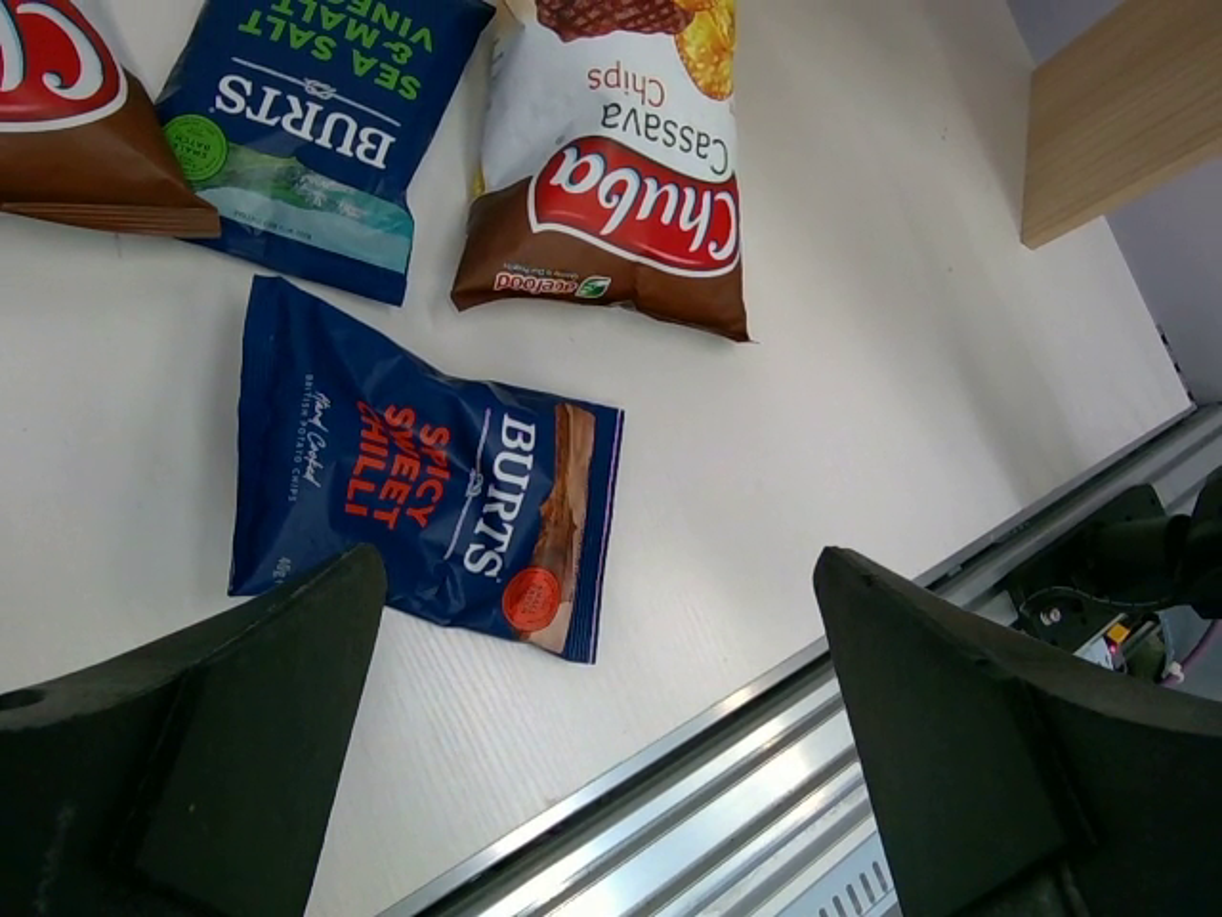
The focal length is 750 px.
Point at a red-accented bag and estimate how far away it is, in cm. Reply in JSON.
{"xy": [421, 478], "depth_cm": 32.6}
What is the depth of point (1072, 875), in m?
0.071
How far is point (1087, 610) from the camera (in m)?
0.528
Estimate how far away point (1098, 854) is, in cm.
6.6
